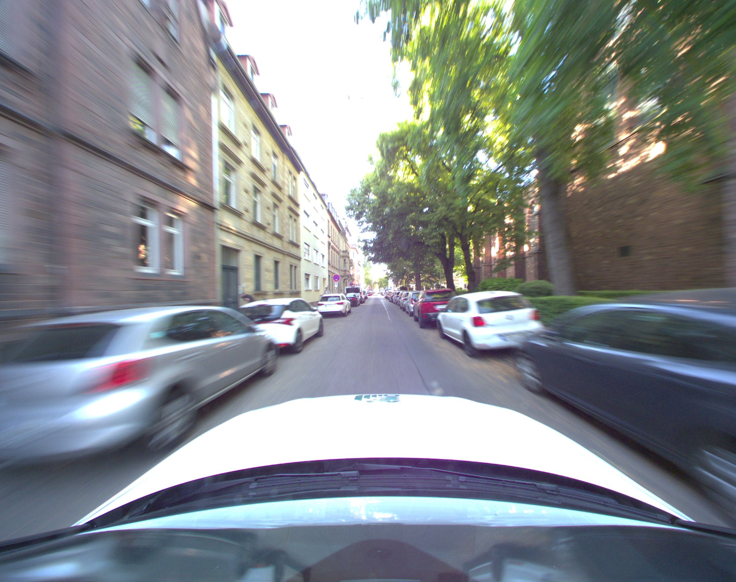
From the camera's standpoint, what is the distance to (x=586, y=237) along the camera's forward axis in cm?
1713

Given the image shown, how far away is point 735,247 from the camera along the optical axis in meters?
9.28

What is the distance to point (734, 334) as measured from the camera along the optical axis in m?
1.81

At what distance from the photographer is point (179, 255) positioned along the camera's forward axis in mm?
9067

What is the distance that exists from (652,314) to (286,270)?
18885mm

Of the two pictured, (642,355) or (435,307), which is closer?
(642,355)

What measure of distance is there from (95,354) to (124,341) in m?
0.26

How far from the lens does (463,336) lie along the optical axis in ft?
22.1

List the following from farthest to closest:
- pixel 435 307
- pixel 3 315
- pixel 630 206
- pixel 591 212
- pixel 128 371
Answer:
pixel 591 212, pixel 630 206, pixel 435 307, pixel 3 315, pixel 128 371

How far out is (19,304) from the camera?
506 cm

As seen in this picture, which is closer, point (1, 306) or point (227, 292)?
point (1, 306)

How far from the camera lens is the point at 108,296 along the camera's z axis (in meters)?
6.46

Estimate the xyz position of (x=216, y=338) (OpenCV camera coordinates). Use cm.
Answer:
(-206, 63, 380)

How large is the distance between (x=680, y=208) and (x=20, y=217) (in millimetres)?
21089

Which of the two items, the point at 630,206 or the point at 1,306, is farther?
the point at 630,206

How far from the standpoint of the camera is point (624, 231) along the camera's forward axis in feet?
47.5

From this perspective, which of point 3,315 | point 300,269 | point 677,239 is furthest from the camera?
point 300,269

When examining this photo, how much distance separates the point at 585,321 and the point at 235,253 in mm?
13558

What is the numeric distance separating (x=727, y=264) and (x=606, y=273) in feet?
21.6

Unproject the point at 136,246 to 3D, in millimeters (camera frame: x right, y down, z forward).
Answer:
(-5932, -1132, 7175)

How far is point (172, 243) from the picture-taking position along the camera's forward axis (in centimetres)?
917

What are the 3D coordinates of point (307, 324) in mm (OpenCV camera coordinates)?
(-1778, 977, 8208)

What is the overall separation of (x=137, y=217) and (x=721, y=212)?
1857 centimetres
